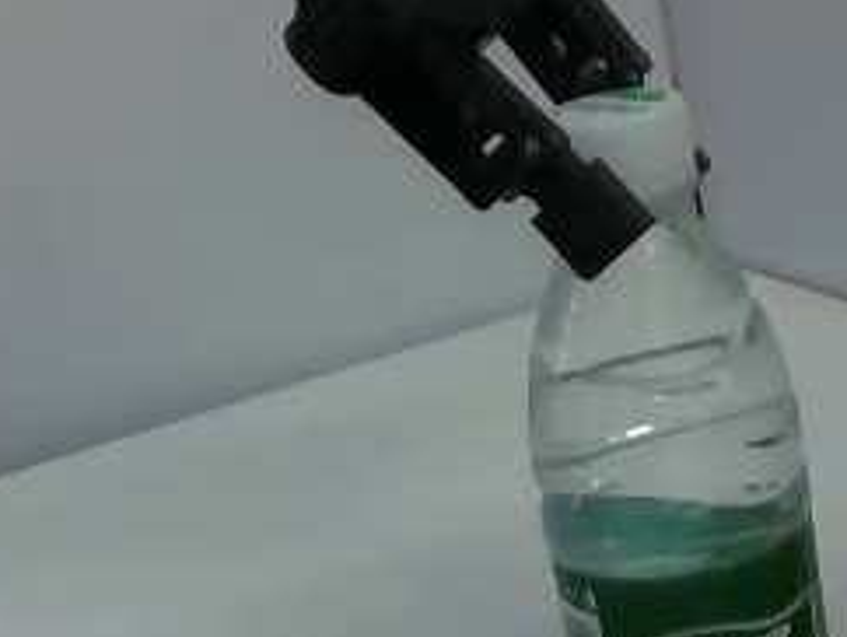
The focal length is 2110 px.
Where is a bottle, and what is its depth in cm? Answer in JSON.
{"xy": [663, 414], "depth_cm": 45.5}
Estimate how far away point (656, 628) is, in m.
0.47
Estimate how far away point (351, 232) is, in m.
0.95
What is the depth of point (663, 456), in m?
0.46
